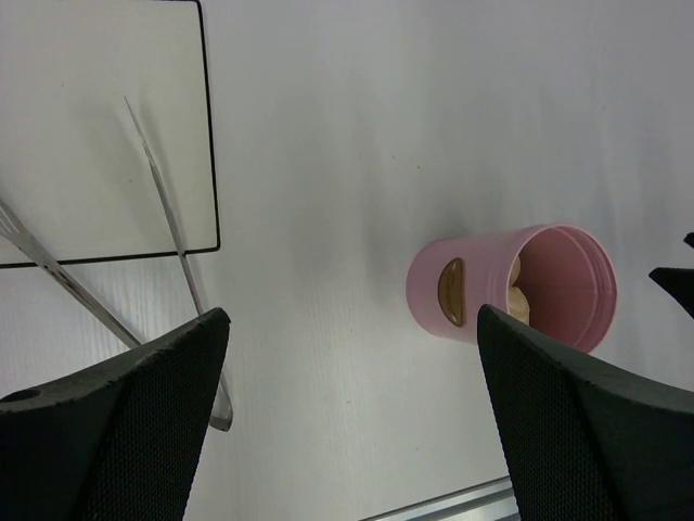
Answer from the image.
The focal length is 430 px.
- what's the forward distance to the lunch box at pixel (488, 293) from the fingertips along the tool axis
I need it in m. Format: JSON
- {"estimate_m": 0.10}
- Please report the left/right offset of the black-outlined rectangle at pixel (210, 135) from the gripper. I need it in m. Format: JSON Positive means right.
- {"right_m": -0.12}
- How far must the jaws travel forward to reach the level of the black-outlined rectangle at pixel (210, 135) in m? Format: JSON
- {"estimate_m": 0.25}
